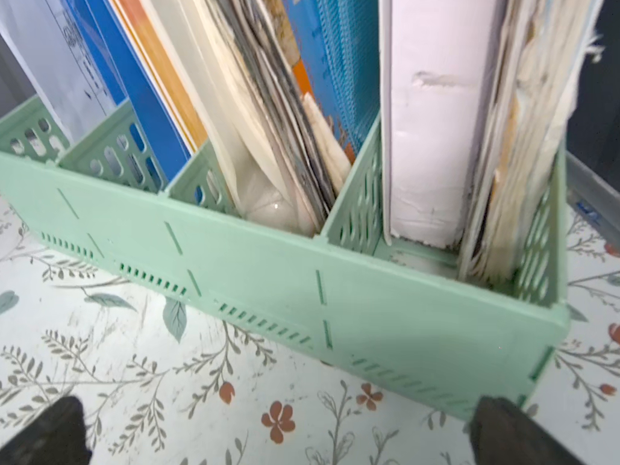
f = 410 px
jaw tip to the mint file organiser seen at (290, 284) distance	8.8 centimetres
